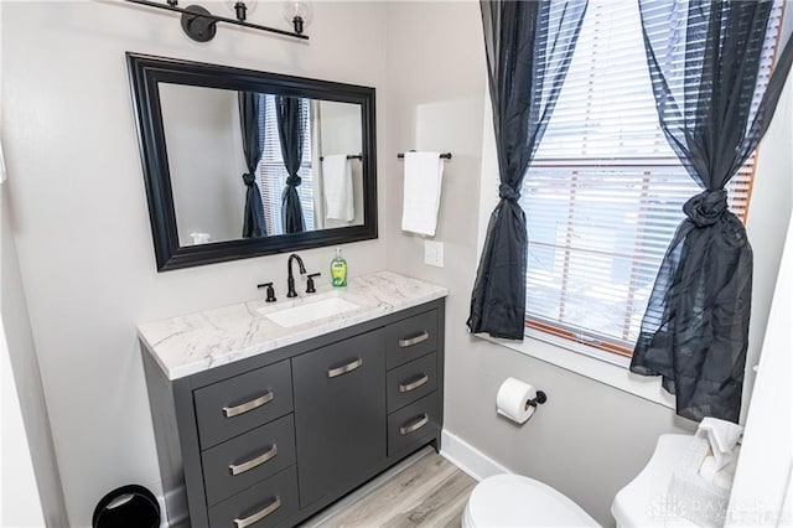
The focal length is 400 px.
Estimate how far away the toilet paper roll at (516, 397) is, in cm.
171.6
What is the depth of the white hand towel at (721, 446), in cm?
101.3
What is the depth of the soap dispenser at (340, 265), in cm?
210.7
